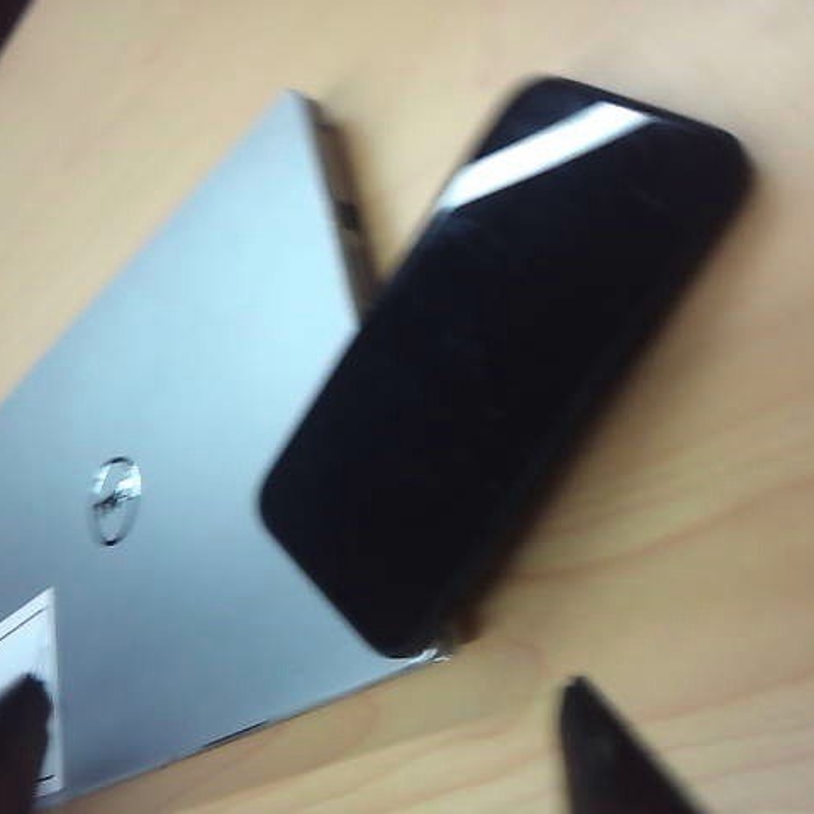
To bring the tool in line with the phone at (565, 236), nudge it right.
